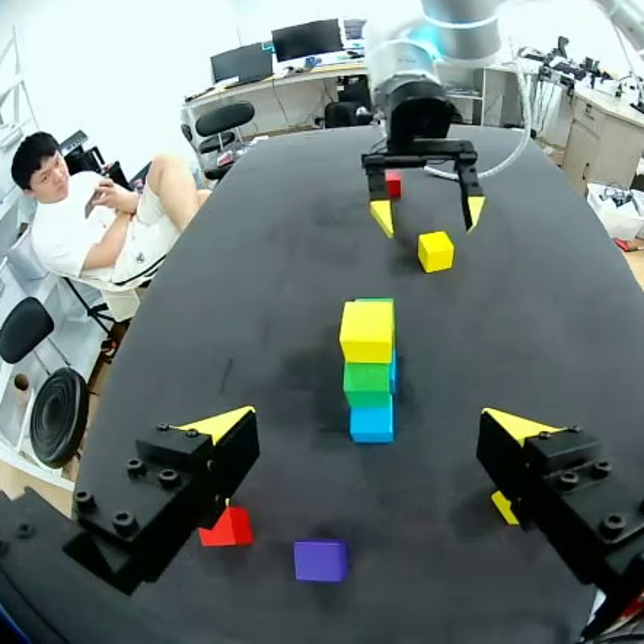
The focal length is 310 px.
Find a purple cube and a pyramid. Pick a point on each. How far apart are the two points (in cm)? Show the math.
Purple cube: pixel (319, 561), depth ≈ 14.4 cm
Pyramid: pixel (370, 375), depth ≈ 19.9 cm
Gap across the image ≈ 12.4 cm
Depth gap = 19.9 − 14.4 = 5.5 cm
Distance = √(gap across the image² + depth gap²) = √(12.4² + 5.5²) = 13.6 cm
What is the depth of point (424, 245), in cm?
32.0
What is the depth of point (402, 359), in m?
0.271
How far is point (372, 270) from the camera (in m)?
0.344
